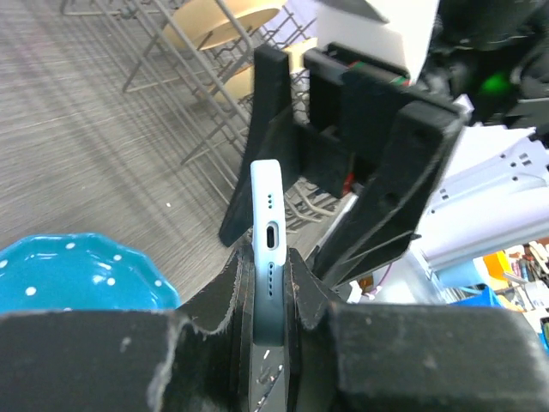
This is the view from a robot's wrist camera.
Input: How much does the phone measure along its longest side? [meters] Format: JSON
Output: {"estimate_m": 0.071}
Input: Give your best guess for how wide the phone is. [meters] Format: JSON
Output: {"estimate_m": 0.011}
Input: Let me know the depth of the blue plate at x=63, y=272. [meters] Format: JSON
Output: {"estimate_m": 0.296}
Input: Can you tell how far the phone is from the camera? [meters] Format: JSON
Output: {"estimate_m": 0.126}
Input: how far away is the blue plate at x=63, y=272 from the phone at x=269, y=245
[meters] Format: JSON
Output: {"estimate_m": 0.255}
